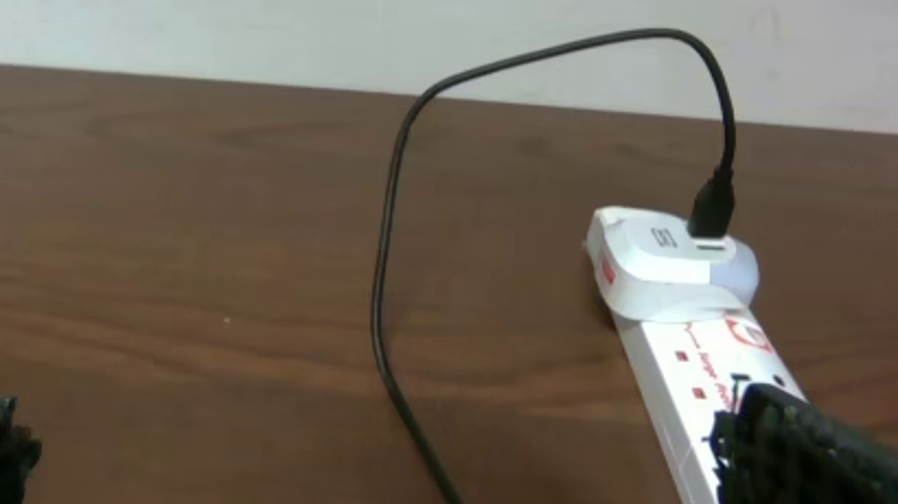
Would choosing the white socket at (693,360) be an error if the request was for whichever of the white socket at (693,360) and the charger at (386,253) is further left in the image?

yes

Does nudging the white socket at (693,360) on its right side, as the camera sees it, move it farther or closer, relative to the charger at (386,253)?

closer

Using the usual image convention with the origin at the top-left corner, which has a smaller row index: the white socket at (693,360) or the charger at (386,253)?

the charger

